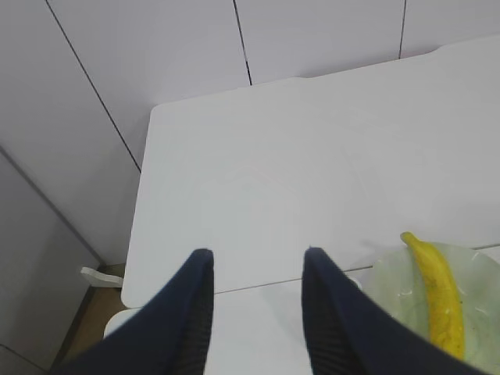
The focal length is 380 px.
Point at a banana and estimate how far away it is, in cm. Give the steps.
Position in the image: (439, 293)
Edges: (426, 298), (457, 290)
Span in pixels = √((457 − 426)² + (298 − 290)²) = 32 px
Physical span ≈ 4.2 cm
Distance from the camera = focal length × physical span ÷ span in pixels = 380 × 4.2 ÷ 32 = 49.9 cm
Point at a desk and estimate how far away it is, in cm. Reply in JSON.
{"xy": [258, 179], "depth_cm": 80.5}
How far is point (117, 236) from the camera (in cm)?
147.9
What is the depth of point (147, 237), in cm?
75.0
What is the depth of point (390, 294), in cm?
56.2
